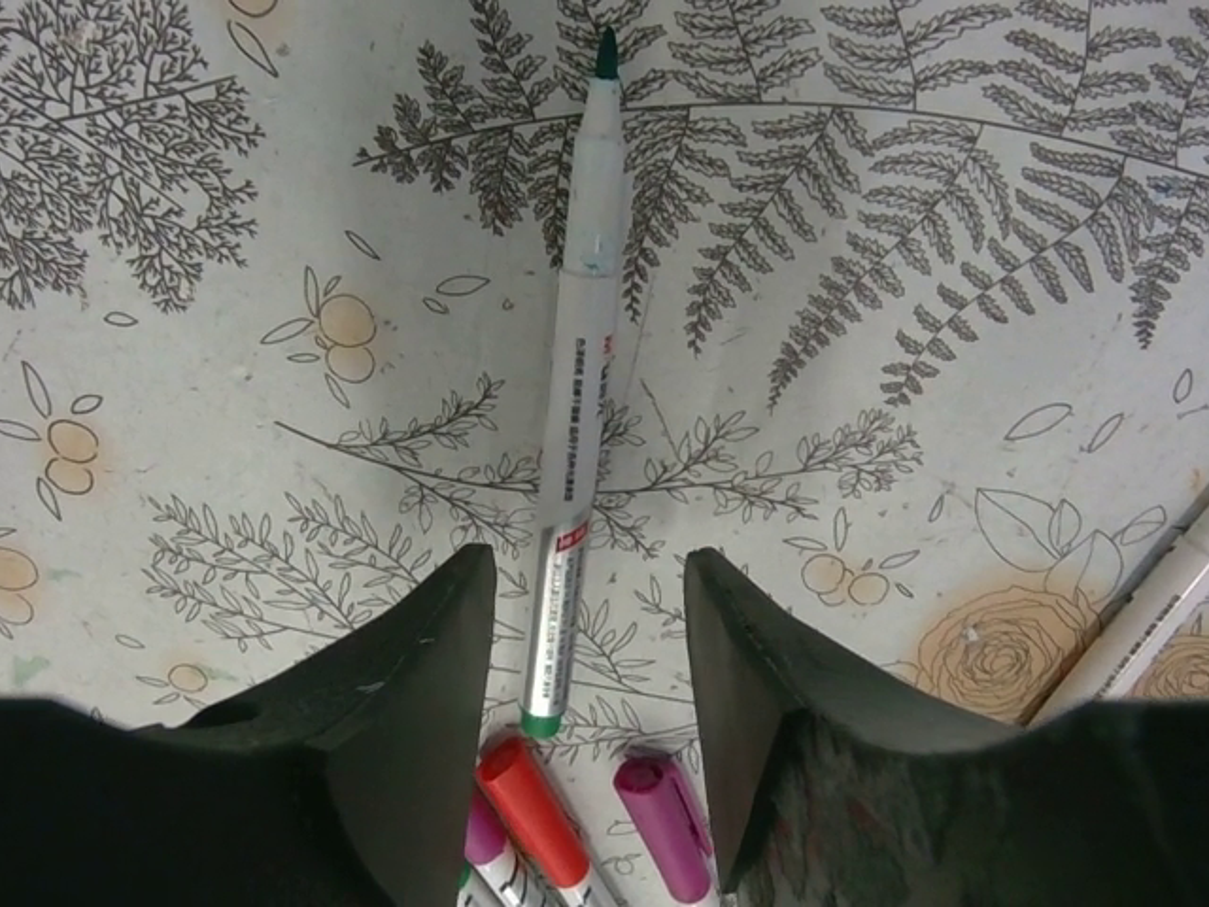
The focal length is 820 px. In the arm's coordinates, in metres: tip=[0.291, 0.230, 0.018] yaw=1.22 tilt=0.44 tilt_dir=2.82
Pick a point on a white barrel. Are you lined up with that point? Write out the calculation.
White barrel: pixel (1202, 550)
Spot straight below the gripper: (590, 541)
Gap right in the picture ≈ 0.118 m
Gap up in the picture ≈ -0.004 m
Picture right, in the arm's axes = (cos(yaw), sin(yaw)) = (cos(1.22), sin(1.22)) = (0.344, 0.939)
Picture up, in the arm's axes = (-sin(yaw), cos(yaw)) = (-0.939, 0.344)
Move = gap right × picture right + gap up × picture up = 0.118 × (0.344, 0.939) + (-0.004) × (-0.939, 0.344) = (0.044, 0.109) m
New position = tip + move = (0.291, 0.230) + (0.044, 0.109) = (0.335, 0.339) m
Length of the move = √(0.044² + 0.109²) = 0.118 m
Lined up (within 0.02 m)? 0.118 ≥ 0.02, so no
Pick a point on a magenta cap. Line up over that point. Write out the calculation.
Magenta cap: pixel (662, 813)
Spot straight below the gripper: (590, 541)
Gap right in the picture ≈ 0.015 m
Gap up in the picture ≈ -0.070 m
Picture right, in the arm's axes = (cos(yaw), sin(yaw)) = (cos(1.22), sin(1.22)) = (0.344, 0.939)
Picture up, in the arm's axes = (-sin(yaw), cos(yaw)) = (-0.939, 0.344)
Move = gap right × picture right + gap up × picture up = 0.015 × (0.344, 0.939) + (-0.070) × (-0.939, 0.344) = (0.071, -0.010) m
New position = tip + move = (0.291, 0.230) + (0.071, -0.010) = (0.362, 0.220) m
Length of the move = √(0.071² + (-0.010)²) = 0.072 m
Lined up to begin with (within 0.02 m)? 0.072 ≥ 0.02, so no
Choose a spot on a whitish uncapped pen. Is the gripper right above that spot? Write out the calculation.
Whitish uncapped pen: pixel (578, 399)
Spot straight below the gripper: (590, 541)
Gap right in the picture ≈ -0.001 m
Gap up in the picture ≈ 0.029 m
Picture right, in the arm's axes = (cos(yaw), sin(yaw)) = (cos(1.22), sin(1.22)) = (0.344, 0.939)
Picture up, in the arm's axes = (-sin(yaw), cos(yaw)) = (-0.939, 0.344)
Move = gap right × picture right + gap up × picture up = -0.001 × (0.344, 0.939) + 0.029 × (-0.939, 0.344) = (-0.028, 0.009) m
New position = tip + move = (0.291, 0.230) + (-0.028, 0.009) = (0.263, 0.239) m
Length of the move = √((-0.028)² + 0.009²) = 0.029 m
Lined up (within 0.02 m)? 0.029 ≥ 0.02, so no
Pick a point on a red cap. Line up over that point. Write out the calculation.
Red cap: pixel (533, 804)
Spot straight below the gripper: (590, 541)
Gap right in the picture ≈ -0.014 m
Gap up in the picture ≈ -0.068 m
Picture right, in the arm's axes = (cos(yaw), sin(yaw)) = (cos(1.22), sin(1.22)) = (0.344, 0.939)
Picture up, in the arm's axes = (-sin(yaw), cos(yaw)) = (-0.939, 0.344)
Move = gap right × picture right + gap up × picture up = -0.014 × (0.344, 0.939) + (-0.068) × (-0.939, 0.344) = (0.059, -0.037) m
New position = tip + move = (0.291, 0.230) + (0.059, -0.037) = (0.350, 0.193) m
Length of the move = √(0.059² + (-0.037)²) = 0.070 m
Lined up to begin with (within 0.02 m)? 0.070 ≥ 0.02, so no
